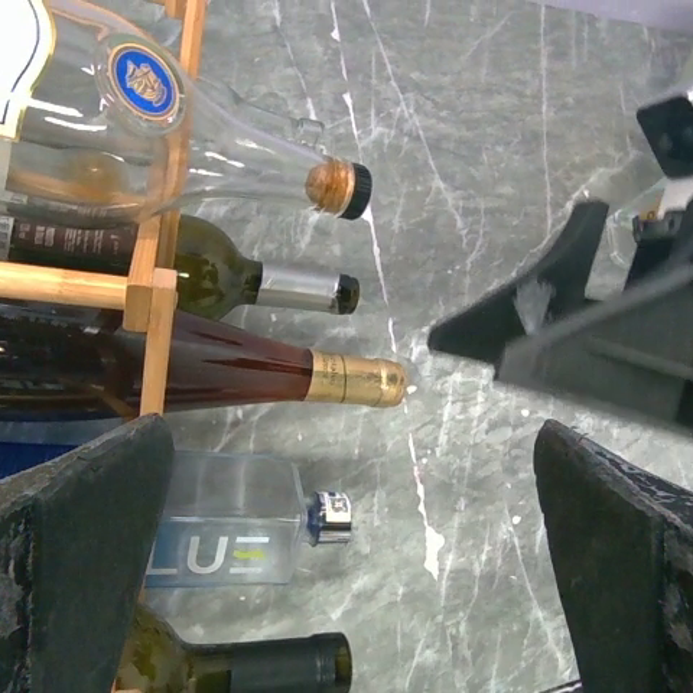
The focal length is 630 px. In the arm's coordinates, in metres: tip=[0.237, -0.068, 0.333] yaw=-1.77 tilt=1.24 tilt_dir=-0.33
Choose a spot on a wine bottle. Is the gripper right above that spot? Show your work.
Wine bottle: pixel (28, 130)
Where the gripper would land: (213, 501)
Offset right in the image ≈ -0.096 m
Offset up in the image ≈ 0.108 m
Image right, in the arm's axes = (cos(yaw), sin(yaw)) = (cos(-1.77), sin(-1.77)) = (-0.198, -0.980)
Image up, in the arm's axes = (-sin(yaw), cos(yaw)) = (0.980, -0.198)
Move = offset right × image right + offset up × image up = -0.096 × (-0.198, -0.980) + 0.108 × (0.980, -0.198) = (0.125, 0.073) m
New position = tip + move = (0.237, -0.068) + (0.125, 0.073) = (0.362, 0.005) m
Length of the move = √(0.125² + 0.073²) = 0.145 m
Lined up (within 0.02 m)? 0.145 ≥ 0.02, so no
